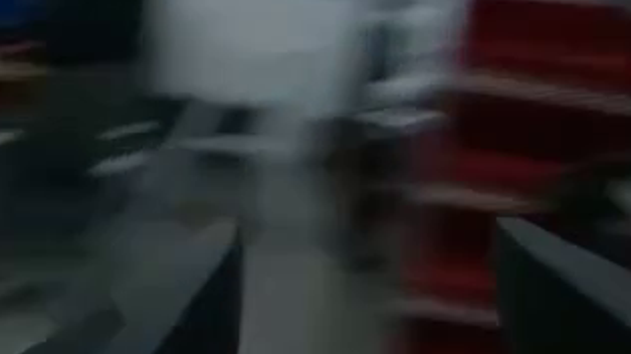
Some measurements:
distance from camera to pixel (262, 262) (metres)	3.99
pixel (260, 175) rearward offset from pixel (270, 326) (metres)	1.65
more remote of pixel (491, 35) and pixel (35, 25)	pixel (35, 25)
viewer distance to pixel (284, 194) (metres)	4.68
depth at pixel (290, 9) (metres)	4.24
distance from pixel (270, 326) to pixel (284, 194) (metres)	1.74
